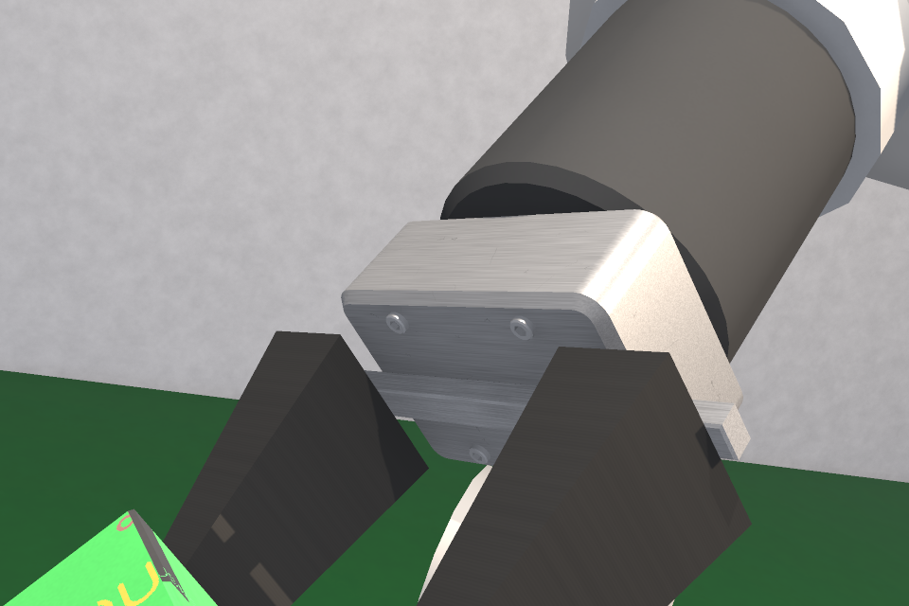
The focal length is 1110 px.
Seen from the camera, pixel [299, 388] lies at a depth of 22.6 centimetres.
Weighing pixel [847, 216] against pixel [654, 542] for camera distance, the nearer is pixel [654, 542].
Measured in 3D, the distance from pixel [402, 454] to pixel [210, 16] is 290.1 centimetres.
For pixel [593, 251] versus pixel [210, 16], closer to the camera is pixel [593, 251].
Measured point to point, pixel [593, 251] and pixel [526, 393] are 3.2 centimetres apart.
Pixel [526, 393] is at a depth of 21.2 centimetres.
